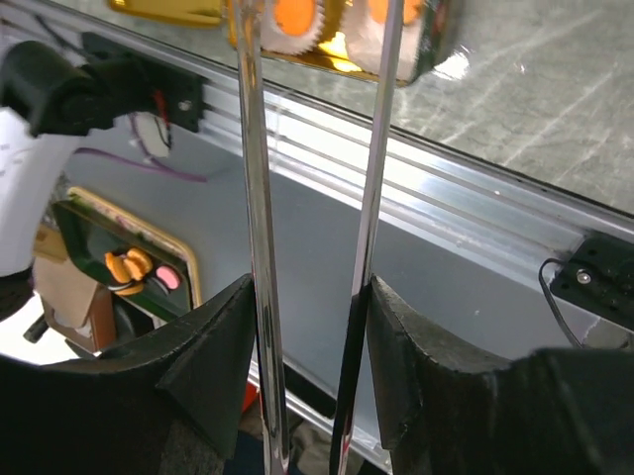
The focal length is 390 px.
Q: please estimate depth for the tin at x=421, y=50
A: about 262 millimetres
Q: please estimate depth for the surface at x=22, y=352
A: about 1302 millimetres
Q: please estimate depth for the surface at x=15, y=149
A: about 389 millimetres
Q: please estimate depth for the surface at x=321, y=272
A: about 495 millimetres
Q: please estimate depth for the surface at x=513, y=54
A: about 278 millimetres
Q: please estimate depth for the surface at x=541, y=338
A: about 383 millimetres
